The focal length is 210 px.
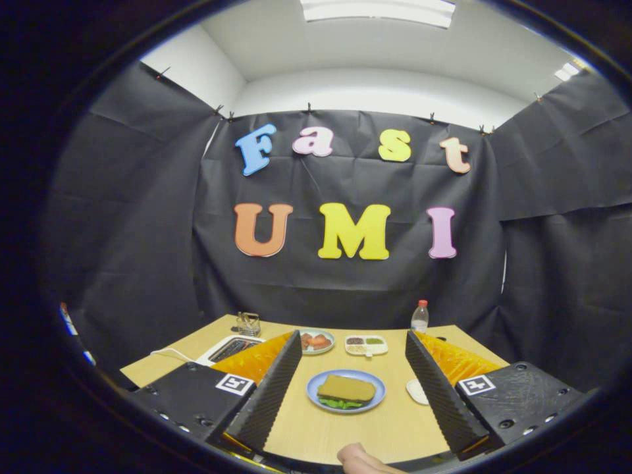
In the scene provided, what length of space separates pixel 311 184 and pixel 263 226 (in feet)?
1.165

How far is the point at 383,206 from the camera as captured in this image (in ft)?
3.425

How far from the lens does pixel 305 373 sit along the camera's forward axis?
51.9 cm

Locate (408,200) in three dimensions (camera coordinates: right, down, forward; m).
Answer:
(0.479, -0.226, 1.027)

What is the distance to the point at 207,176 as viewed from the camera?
3.618 ft

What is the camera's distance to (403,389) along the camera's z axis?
0.395 meters

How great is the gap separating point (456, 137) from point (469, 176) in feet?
1.091

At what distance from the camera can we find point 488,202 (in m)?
0.910

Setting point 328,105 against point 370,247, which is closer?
point 370,247

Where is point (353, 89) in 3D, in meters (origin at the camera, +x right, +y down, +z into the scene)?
(0.178, -1.199, 1.121)

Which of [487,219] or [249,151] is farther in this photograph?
[249,151]

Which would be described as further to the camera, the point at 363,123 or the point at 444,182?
the point at 363,123

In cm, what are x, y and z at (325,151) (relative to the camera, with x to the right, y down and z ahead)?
(3.2, -54.4, 109.8)

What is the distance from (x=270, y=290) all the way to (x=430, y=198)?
101.6 centimetres

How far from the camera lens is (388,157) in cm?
105.0

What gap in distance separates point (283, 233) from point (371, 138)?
0.784 meters

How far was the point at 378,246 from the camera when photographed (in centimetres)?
103.6

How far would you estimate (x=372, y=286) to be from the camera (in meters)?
1.014

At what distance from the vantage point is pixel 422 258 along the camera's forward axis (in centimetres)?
98.5

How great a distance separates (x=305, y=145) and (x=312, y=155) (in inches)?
3.56

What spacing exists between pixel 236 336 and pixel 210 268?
718 mm
